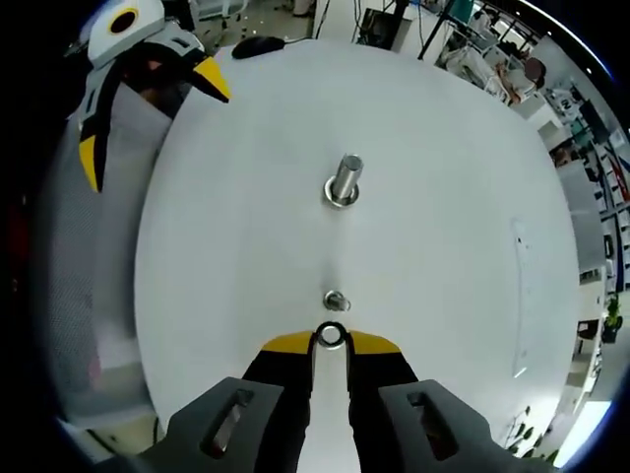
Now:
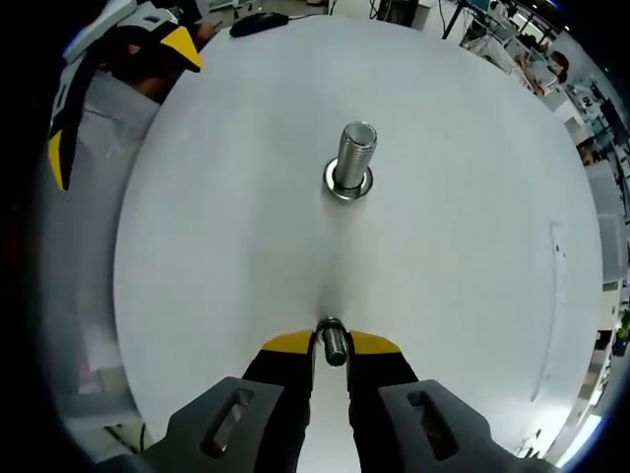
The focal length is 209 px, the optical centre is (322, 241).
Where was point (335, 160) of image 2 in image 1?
[332, 177]
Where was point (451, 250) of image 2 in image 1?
[420, 244]
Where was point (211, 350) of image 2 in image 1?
[232, 330]
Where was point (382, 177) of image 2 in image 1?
[368, 188]
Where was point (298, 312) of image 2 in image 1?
[306, 292]
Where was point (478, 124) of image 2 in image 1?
[447, 142]
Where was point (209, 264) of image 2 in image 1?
[232, 258]
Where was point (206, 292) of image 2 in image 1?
[229, 280]
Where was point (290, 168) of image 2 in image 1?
[296, 183]
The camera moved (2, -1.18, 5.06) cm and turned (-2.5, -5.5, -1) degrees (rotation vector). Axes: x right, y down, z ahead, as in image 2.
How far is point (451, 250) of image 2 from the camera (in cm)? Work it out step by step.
In image 1: (420, 244)
Lens distortion: too large to triangulate
Depth ~ 15.2 cm
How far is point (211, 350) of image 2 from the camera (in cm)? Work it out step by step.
In image 1: (232, 330)
Lens distortion: too large to triangulate
Depth ~ 13.5 cm
